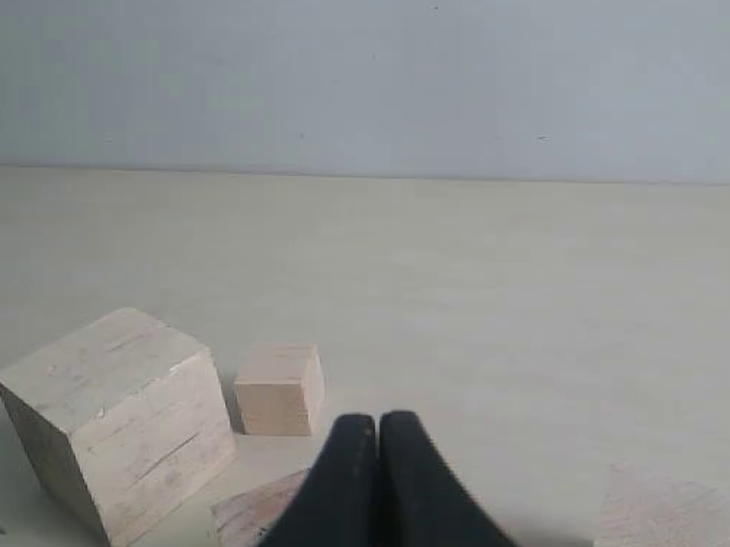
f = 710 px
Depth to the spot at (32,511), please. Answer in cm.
38.8cm.
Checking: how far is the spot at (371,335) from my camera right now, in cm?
49.6cm.
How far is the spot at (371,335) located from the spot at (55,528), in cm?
22.2cm.
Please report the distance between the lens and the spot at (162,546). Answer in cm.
35.8cm.
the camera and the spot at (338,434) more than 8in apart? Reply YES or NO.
NO.
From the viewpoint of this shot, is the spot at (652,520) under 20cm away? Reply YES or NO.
NO.
